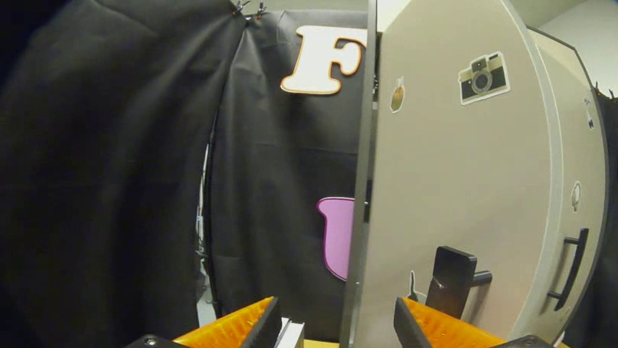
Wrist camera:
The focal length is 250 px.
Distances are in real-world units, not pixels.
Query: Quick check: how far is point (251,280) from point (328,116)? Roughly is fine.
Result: 58 centimeters
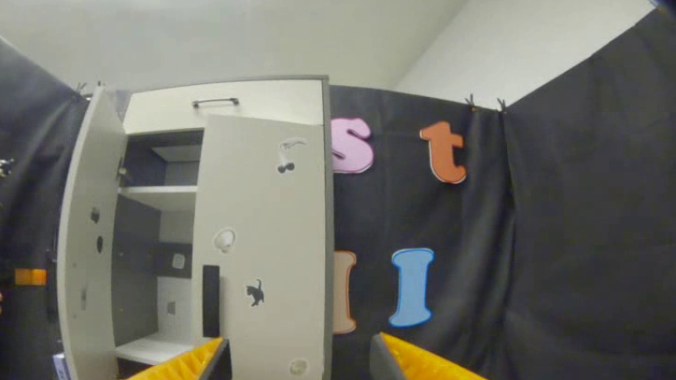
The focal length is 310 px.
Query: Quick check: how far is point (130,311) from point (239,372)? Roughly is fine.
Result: 35 centimeters
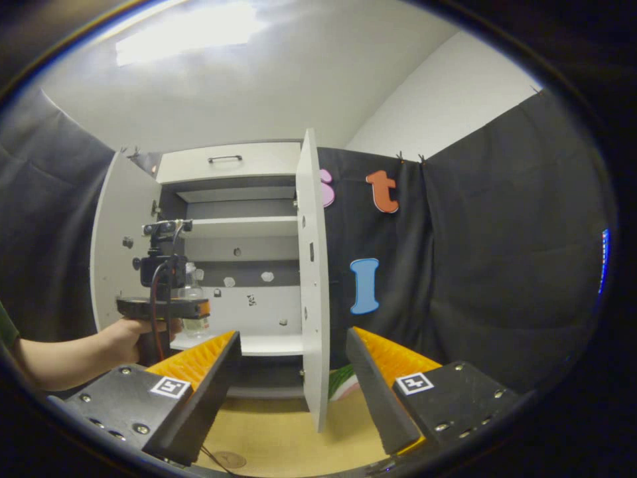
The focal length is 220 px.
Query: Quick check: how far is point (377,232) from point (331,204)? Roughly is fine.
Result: 29 centimeters
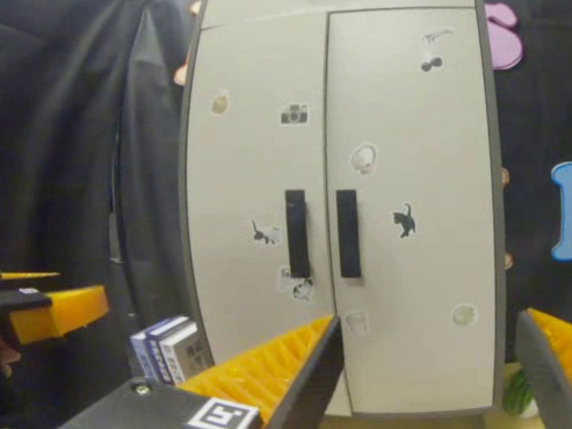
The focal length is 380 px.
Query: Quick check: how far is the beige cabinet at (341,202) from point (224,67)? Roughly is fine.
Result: 33 centimeters
